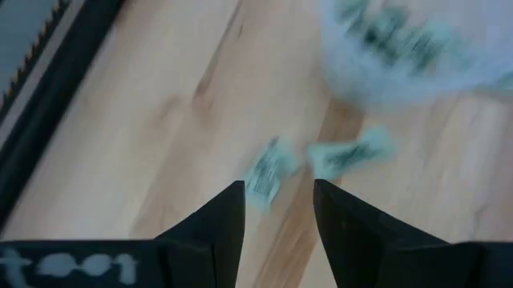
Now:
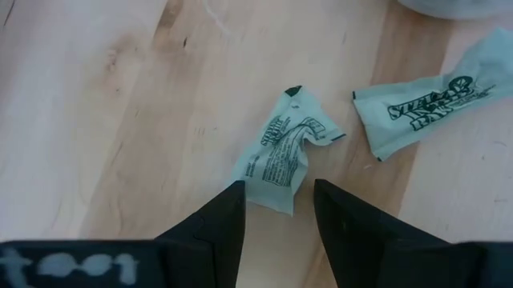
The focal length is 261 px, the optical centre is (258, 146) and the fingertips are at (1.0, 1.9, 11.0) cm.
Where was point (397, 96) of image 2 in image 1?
[331, 150]
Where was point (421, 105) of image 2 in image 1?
[342, 157]
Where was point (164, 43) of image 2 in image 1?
[199, 104]
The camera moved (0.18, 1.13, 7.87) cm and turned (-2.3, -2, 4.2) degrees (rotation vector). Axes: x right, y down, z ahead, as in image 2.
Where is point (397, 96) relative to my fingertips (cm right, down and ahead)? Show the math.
Match in image 1: (331, 150)
Lens distortion: small
Without the rotation = (331, 150) rotated by (2.3, 2, -4.2) degrees = (341, 134)
Disparity in x = 341 - 397 = -56 px
Pixels from centre = 341 - 258 = 83 px
Depth = (focal length × move right - pixels from centre × move ahead) / disparity = (261 × 0.18 - 83 × 7.87) / (-56) = (46.98 - 653.21) / (-56) = -606.23 / (-56) = 10.8 cm
Right of the camera = (x - centre x) × depth / focal length = (397 - 258) × 10.8 / 261 = 5.8 cm
Down from the camera = (y - centre y) × depth / focal length = (96 - 146) × 10.8 / 261 = -2.1 cm
From the fingertips = (right, down, depth) - fingertips = (5.8, -2.1, 10.8) - (1.0, 1.9, 11.0) = (4.8, -4.0, -0.2) cm
If I closed now, would that point be between the fingertips? no
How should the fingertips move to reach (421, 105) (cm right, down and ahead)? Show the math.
Match in image 1: (342, 157)
Lens distortion: small
Without the rotation = (342, 157) rotated by (2.3, 2, -4.2) degrees = (352, 140)
Disparity in x = 352 - 421 = -69 px
Pixels from centre = 352 - 258 = 94 px
Depth = (focal length × move right - pixels from centre × move ahead) / disparity = (261 × 0.18 - 94 × 7.87) / (-69) = (46.98 - 739.78) / (-69) = -692.8 / (-69) = 10.0 cm
Right of the camera = (x - centre x) × depth / focal length = (421 - 258) × 10.0 / 261 = 6.2 cm
Down from the camera = (y - centre y) × depth / focal length = (105 - 146) × 10.0 / 261 = -1.6 cm
From the fingertips = (right, down, depth) - fingertips = (6.2, -1.6, 10.0) - (1.0, 1.9, 11.0) = (5.2, -3.5, -1.0) cm
If I closed now, would that point be between the fingertips? no
